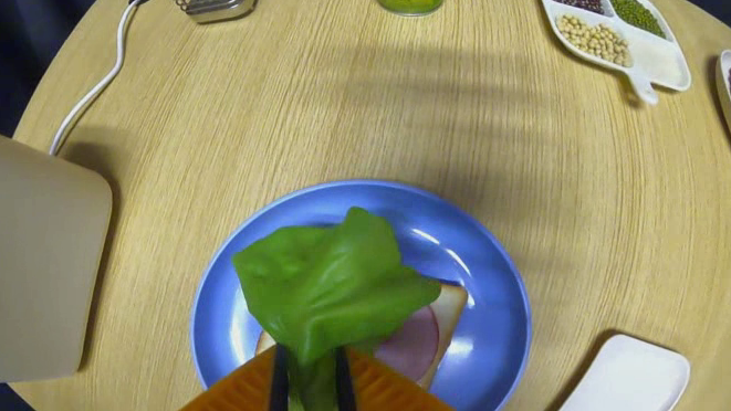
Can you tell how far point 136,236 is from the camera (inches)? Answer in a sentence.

It's roughly 10.3 inches from the lens.

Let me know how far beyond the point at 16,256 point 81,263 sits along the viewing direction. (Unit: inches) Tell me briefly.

Approximately 2.6 inches.

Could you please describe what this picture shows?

A gripper with orange fingers holds a green leaf over a slice of bread with a round pink slice on it, on a plate set on a wooden table.

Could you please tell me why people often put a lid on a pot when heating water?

A lid keeps the heat in, so the water boils faster.

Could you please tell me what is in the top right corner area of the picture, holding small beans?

A white divided dish

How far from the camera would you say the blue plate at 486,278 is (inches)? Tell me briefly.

8.1 inches, roughly.

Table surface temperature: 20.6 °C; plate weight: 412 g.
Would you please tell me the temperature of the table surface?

The table surface temperature is 20.6 °C.

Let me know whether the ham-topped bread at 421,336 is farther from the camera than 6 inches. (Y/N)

Y

